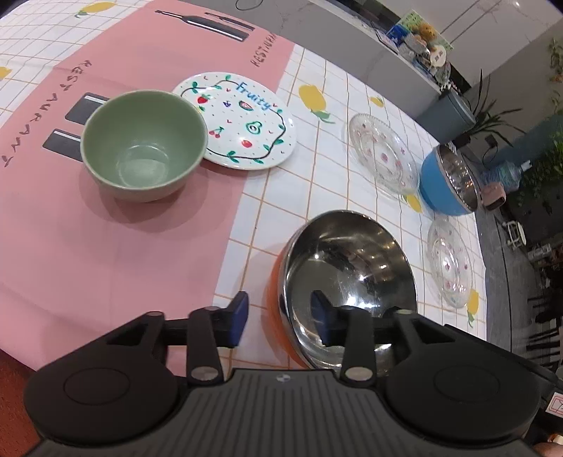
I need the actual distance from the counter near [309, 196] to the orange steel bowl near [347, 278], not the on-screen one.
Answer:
They're about 0.104 meters apart.
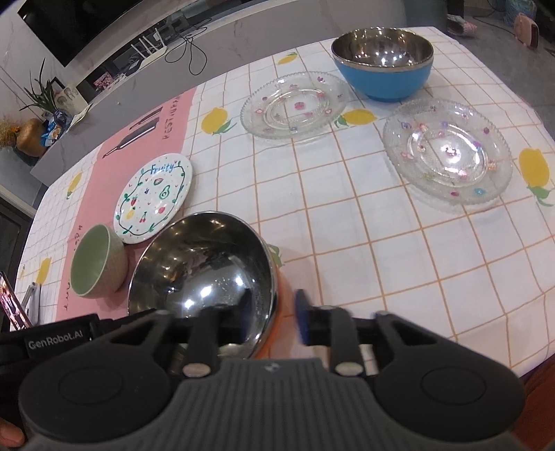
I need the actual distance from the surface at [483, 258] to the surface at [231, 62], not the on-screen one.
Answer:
They're about 1.553 meters apart.
